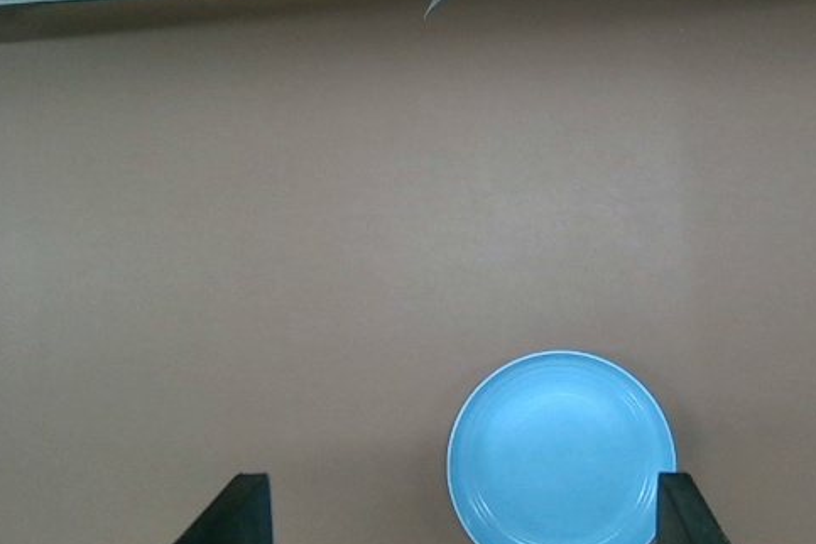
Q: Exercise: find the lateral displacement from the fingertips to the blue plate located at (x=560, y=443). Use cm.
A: I'd say 6 centimetres to the right.
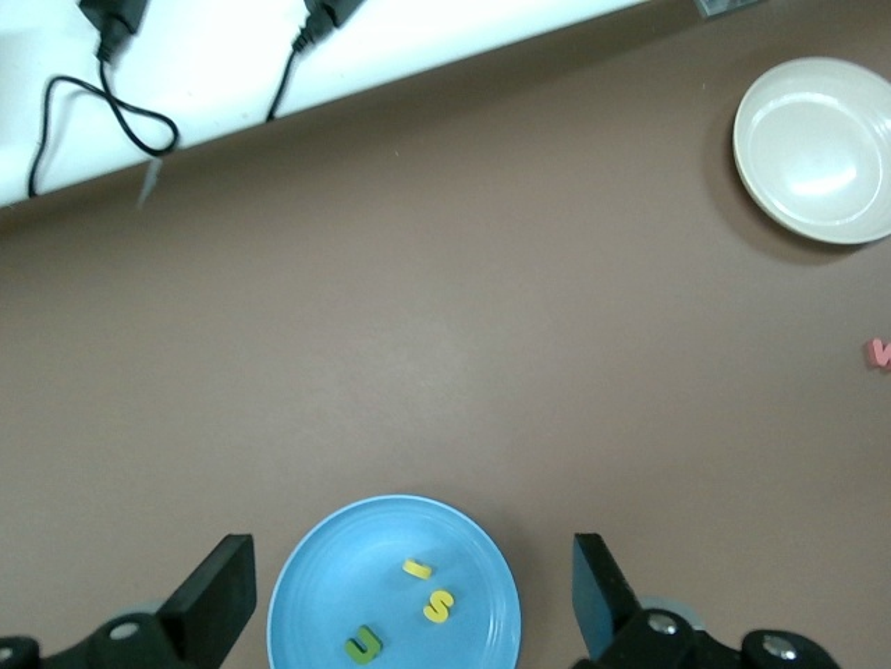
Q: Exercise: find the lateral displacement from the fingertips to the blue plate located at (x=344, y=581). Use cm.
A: I'd say 8 centimetres to the left.
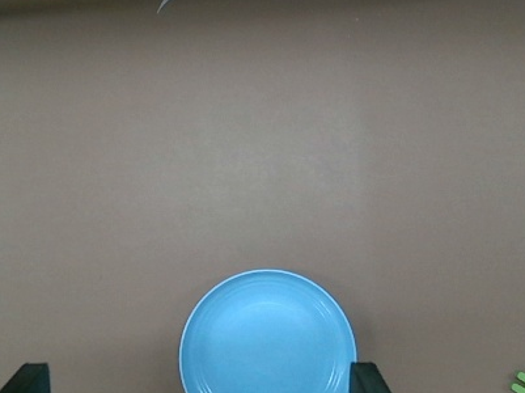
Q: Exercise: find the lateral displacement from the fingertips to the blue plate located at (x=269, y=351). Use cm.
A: I'd say 5 centimetres to the right.
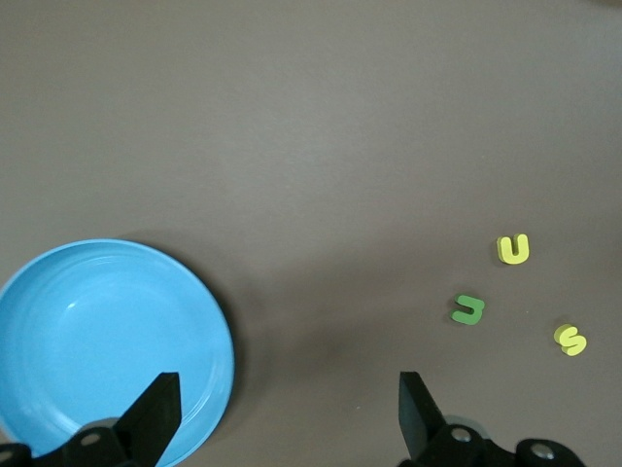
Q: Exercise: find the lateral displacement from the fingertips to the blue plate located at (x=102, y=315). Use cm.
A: I'd say 17 centimetres to the left.
